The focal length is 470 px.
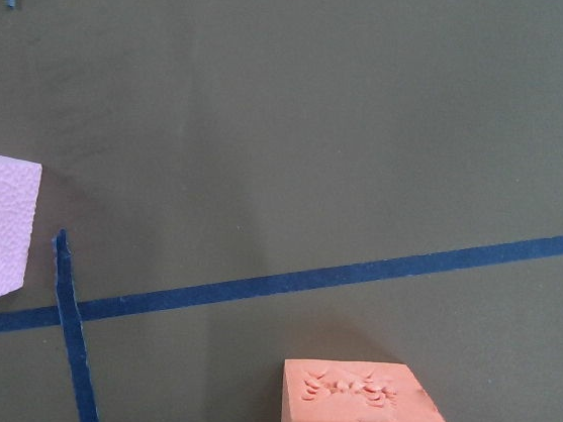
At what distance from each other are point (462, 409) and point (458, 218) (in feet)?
0.33

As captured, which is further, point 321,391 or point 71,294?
point 71,294

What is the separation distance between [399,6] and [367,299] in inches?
5.62

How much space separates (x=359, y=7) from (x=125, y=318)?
0.19m

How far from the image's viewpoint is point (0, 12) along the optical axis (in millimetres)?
220

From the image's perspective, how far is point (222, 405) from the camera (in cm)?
23.6

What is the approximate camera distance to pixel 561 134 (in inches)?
9.09

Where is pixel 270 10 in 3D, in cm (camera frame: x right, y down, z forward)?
(-0.5, -9.5, 22.3)

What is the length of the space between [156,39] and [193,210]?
82mm

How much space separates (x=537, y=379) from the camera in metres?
0.24

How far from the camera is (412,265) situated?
0.768 ft

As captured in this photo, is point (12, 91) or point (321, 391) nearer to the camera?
point (321, 391)

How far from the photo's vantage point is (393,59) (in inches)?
8.90

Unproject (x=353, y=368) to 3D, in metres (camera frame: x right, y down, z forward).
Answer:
(0.035, 0.077, 0.227)

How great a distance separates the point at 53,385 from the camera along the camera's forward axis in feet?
0.77

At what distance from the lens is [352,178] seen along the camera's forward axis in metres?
0.23

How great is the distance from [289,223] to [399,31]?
0.11m

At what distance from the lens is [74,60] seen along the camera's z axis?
222 mm

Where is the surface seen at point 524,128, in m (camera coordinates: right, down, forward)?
(0.119, -0.041, 0.230)

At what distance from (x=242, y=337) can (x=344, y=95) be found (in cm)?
13.0

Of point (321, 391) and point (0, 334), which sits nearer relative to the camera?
point (321, 391)
